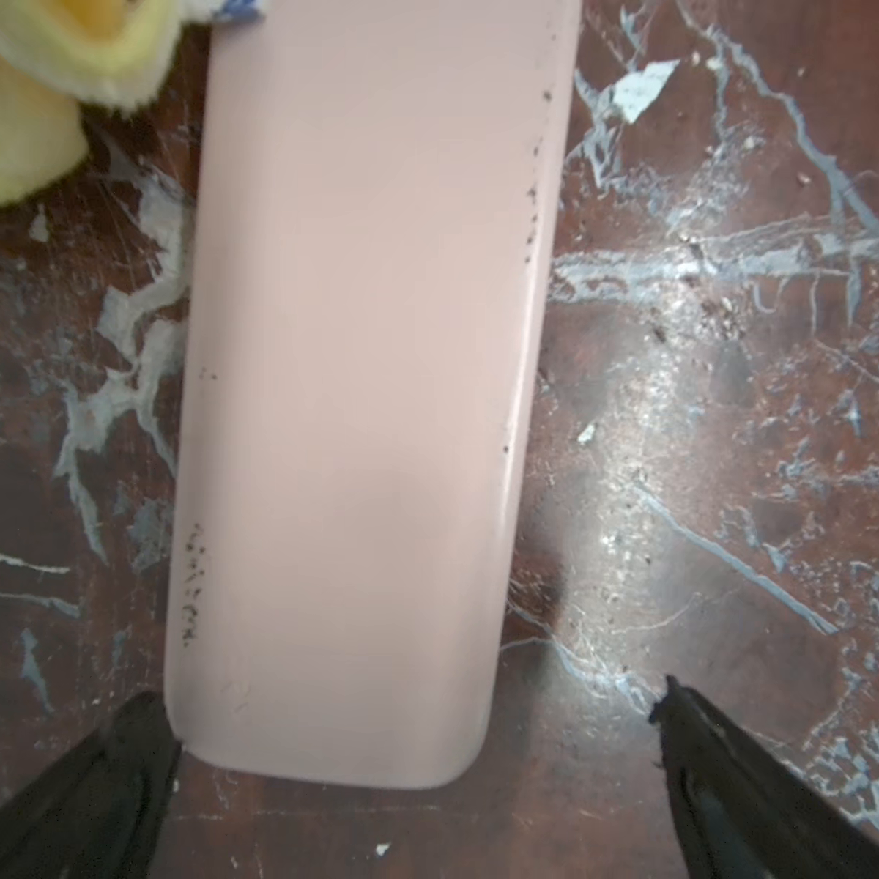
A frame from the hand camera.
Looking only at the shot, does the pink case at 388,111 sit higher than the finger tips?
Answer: yes
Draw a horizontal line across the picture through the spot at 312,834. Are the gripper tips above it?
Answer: yes
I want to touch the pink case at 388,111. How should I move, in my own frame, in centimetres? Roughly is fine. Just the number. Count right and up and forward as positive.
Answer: [0, 10, 4]
